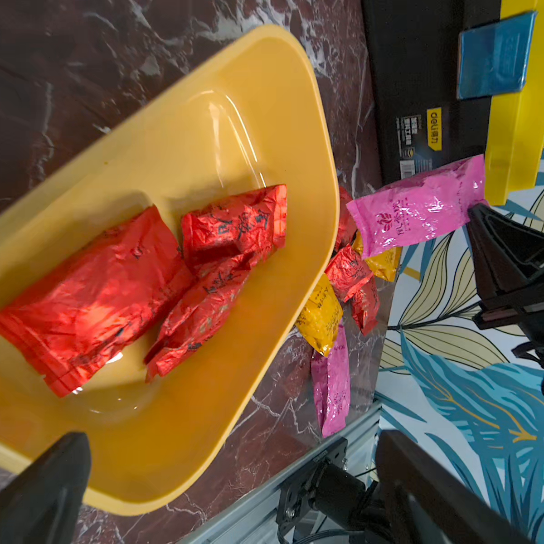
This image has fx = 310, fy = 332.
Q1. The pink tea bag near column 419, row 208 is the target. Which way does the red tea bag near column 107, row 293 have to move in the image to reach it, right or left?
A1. right

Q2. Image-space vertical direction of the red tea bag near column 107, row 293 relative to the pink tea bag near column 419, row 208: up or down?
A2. down

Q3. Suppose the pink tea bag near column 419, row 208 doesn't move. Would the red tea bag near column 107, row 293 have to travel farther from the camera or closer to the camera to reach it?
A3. farther

